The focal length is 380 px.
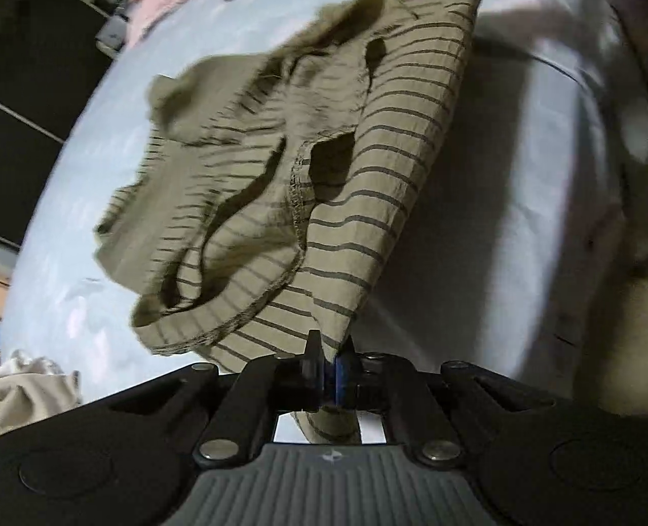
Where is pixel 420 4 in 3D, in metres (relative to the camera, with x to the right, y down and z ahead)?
(0.076, -0.205, 0.242)

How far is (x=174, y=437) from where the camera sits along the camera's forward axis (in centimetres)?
6.4

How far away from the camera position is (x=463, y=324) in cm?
17.0

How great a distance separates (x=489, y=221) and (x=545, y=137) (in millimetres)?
59

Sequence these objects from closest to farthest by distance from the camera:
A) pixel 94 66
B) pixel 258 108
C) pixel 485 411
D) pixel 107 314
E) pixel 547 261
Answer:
pixel 485 411 → pixel 547 261 → pixel 258 108 → pixel 107 314 → pixel 94 66

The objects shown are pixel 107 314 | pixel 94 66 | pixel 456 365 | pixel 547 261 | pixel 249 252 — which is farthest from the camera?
pixel 94 66

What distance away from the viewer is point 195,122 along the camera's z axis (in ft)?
1.14

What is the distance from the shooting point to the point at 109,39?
4.942ft

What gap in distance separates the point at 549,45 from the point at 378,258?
18.9cm

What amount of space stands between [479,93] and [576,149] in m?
0.07

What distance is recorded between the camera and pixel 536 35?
186mm

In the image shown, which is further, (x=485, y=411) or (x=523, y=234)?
(x=523, y=234)

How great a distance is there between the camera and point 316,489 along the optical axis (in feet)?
0.17

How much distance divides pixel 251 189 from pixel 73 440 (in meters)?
0.23

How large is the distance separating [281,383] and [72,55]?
2503mm

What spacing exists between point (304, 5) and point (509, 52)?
0.984ft

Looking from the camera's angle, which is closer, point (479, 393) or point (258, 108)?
point (479, 393)

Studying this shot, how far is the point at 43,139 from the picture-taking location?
1710 millimetres

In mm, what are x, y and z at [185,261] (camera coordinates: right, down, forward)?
(-106, 0, 275)

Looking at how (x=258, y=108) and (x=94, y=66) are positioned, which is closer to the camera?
(x=258, y=108)

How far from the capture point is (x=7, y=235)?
5.611 ft

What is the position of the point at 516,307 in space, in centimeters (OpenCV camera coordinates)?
(8.9, 2.1, 15.9)

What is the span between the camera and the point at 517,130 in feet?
0.59
